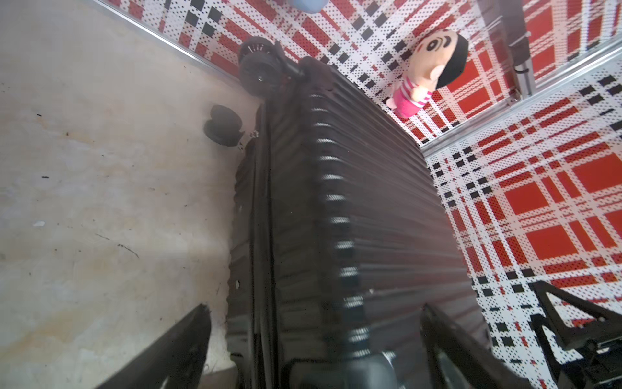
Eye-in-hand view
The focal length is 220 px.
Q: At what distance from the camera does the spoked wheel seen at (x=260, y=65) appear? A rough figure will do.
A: 257 mm
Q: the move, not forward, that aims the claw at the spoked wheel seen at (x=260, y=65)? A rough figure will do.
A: 63 mm to the left, 97 mm up
